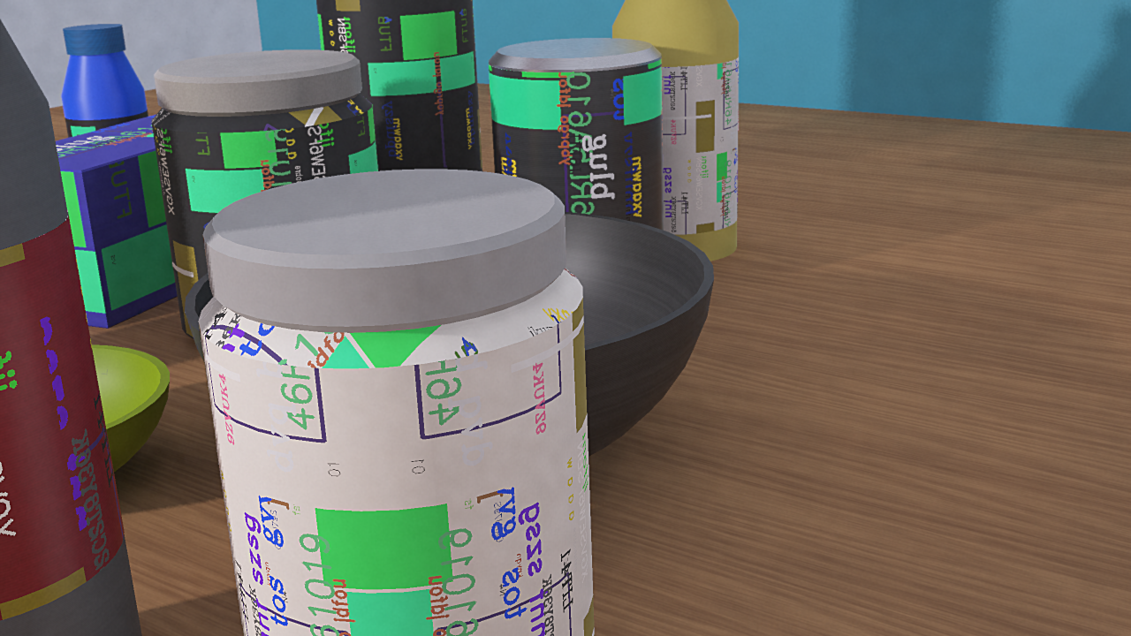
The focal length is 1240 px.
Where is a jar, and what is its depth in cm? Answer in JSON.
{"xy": [401, 407], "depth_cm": 22.8}
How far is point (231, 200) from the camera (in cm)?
47.4
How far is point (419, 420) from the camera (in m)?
0.23
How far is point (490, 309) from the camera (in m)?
0.23
